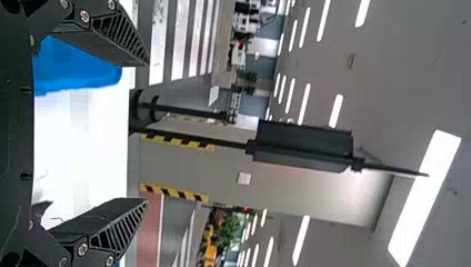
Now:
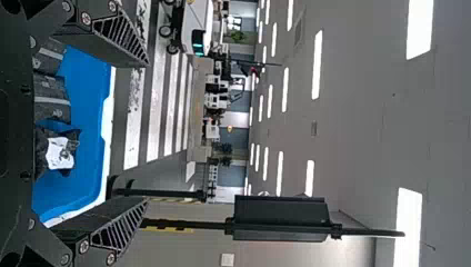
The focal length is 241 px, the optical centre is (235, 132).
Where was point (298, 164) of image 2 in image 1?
[326, 98]
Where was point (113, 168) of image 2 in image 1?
[139, 82]
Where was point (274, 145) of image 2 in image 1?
[303, 76]
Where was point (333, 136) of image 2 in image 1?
[372, 70]
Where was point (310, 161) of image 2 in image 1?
[339, 96]
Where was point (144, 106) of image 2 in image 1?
[170, 20]
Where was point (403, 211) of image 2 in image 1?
[433, 154]
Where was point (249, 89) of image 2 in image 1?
[282, 13]
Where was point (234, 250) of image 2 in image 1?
[252, 170]
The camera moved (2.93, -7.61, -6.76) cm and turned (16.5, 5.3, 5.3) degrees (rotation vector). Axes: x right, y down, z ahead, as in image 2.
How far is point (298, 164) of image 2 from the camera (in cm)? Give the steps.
Same point in image 1: (326, 98)
Lens distortion: small
Corrected for the turn = (326, 98) rotated by (-16.5, -5.3, -5.3) degrees = (301, 161)
Disparity in x = 301 - 298 = 3 px, too small to triangulate
Estimated depth ≈ 531.3 cm
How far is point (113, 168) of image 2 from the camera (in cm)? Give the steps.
Same point in image 1: (139, 82)
Lens distortion: small
Corrected for the turn = (139, 82) rotated by (-16.5, -5.3, -5.3) degrees = (112, 162)
Disparity in y = 162 - 168 = -6 px, too small to triangulate
Estimated depth ≈ 233.8 cm
